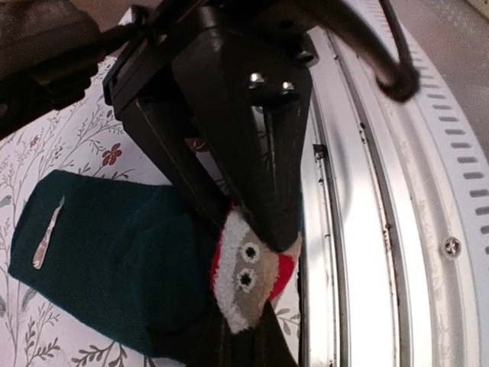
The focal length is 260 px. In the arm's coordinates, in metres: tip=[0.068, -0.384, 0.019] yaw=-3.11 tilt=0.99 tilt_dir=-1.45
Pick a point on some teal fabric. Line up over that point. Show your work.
Teal fabric: at (126, 267)
Spot straight below the gripper: (243, 311)
Gap right in the picture ≈ -0.058 m
Gap up in the picture ≈ 0.019 m
Picture right, in the arm's axes = (cos(yaw), sin(yaw)) = (cos(-3.11), sin(-3.11)) = (-1.000, -0.032)
Picture up, in the arm's axes = (-sin(yaw), cos(yaw)) = (0.032, -1.000)
Move = gap right × picture right + gap up × picture up = -0.058 × (-1.000, -0.032) + 0.019 × (0.032, -1.000) = (0.059, -0.017) m
New position = tip + move = (0.068, -0.384) + (0.059, -0.017) = (0.127, -0.401) m
Distance to move = √(0.059² + (-0.017)²) = 0.061 m
Lined up before the move (within 0.02 m)? 0.061 ≥ 0.02, so no
